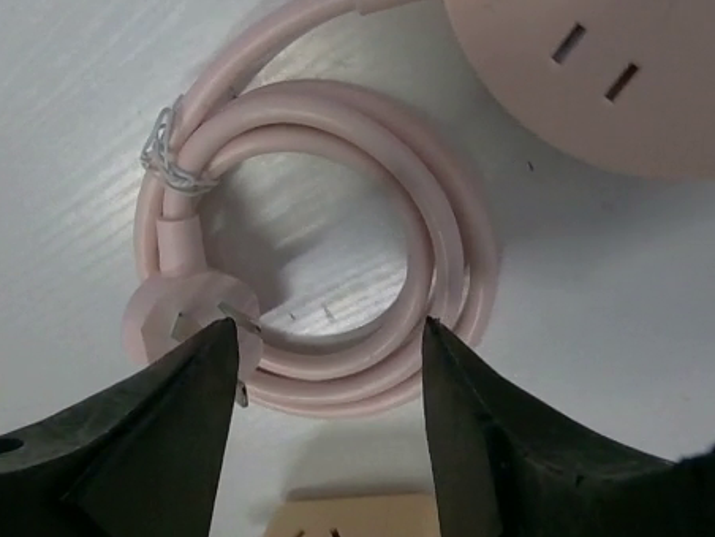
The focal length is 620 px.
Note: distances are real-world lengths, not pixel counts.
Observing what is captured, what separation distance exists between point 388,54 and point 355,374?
0.09 m

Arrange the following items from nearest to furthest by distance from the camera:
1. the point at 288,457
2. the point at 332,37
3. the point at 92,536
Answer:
the point at 92,536 < the point at 332,37 < the point at 288,457

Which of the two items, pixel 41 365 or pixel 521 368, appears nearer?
pixel 521 368

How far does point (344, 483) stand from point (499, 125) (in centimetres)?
12.8

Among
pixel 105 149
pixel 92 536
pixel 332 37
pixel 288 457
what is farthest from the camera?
pixel 288 457

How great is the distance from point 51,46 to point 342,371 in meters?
0.12

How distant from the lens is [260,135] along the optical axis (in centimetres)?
15.3

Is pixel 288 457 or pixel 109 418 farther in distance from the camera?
pixel 288 457

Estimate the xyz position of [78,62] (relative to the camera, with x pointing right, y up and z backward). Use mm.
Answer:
(-75, 55, -164)

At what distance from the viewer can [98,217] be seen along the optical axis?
0.599ft

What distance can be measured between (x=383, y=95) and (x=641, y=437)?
0.12 m

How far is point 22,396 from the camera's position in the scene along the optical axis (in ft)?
0.72

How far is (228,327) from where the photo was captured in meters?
0.14

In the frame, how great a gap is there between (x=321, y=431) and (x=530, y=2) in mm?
141

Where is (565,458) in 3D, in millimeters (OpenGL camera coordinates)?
(24, -22, -72)

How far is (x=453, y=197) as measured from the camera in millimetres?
157

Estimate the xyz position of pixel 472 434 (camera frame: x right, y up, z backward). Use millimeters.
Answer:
(16, -23, -85)

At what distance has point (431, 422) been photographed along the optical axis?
128mm

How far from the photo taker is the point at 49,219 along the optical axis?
0.610 ft

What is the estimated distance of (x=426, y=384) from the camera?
0.453ft

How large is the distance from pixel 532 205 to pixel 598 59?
0.05m

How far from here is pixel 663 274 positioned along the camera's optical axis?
161 mm
